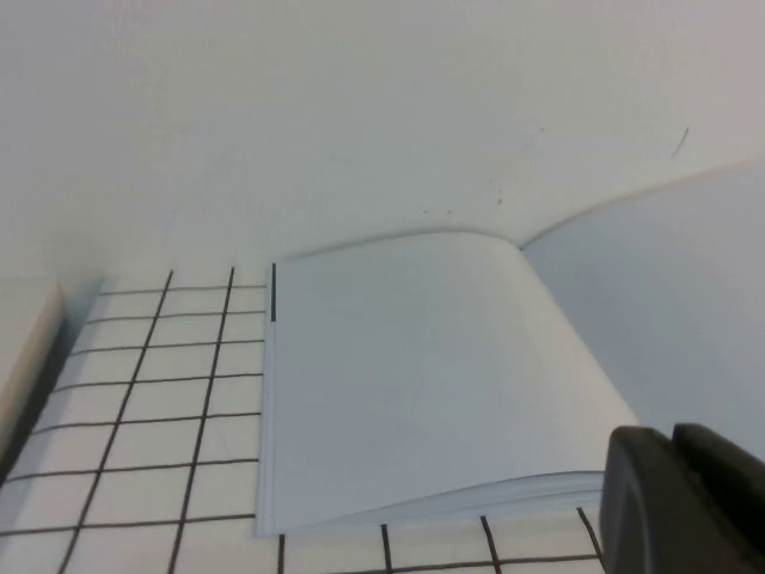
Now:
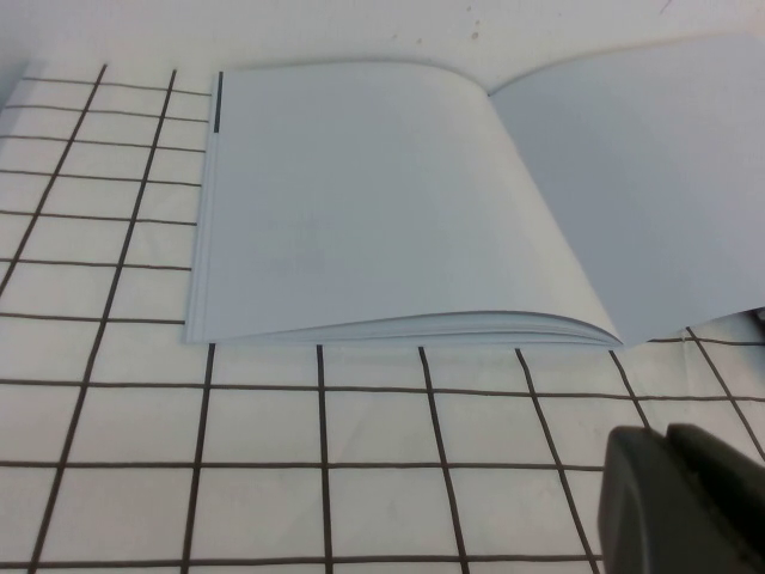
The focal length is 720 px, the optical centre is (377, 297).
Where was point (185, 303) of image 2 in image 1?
[255, 495]
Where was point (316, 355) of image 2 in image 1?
[381, 535]
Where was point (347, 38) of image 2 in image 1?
[383, 219]
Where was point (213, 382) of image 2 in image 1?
[285, 572]
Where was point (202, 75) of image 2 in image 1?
[257, 269]
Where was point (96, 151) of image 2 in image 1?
[167, 354]
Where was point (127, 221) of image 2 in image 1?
[198, 419]
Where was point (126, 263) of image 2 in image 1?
[199, 461]
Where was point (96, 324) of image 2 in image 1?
[174, 527]
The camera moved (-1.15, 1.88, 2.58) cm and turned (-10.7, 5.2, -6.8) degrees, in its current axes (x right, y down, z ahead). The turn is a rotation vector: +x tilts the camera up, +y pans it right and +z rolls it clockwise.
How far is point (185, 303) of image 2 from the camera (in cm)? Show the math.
Match in image 1: (255, 495)
Lens distortion: small
With the camera's turn undone = (255, 495) rotated by (10.7, -5.2, 6.8) degrees = (177, 339)
Disparity in y = 339 - 303 = 36 px
Pixels from centre = 339 - 297 = 42 px
Depth = (focal length * move down - pixels from centre * move ahead) / disparity = (720 * 1.88 - 42 * 2.58) / 36 = (1353.6 - 108.36) / 36 = 1245.24 / 36 = 34.6 cm
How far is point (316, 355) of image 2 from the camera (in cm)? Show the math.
Match in image 1: (381, 535)
Lens distortion: small
With the camera's turn undone = (381, 535) rotated by (10.7, -5.2, 6.8) degrees = (297, 389)
Disparity in y = 389 - 355 = 34 px
Pixels from centre = 389 - 297 = 92 px
Depth = (focal length * move down - pixels from centre * move ahead) / disparity = (720 * 1.88 - 92 * 2.58) / 34 = (1353.6 - 237.36) / 34 = 1116.24 / 34 = 32.8 cm
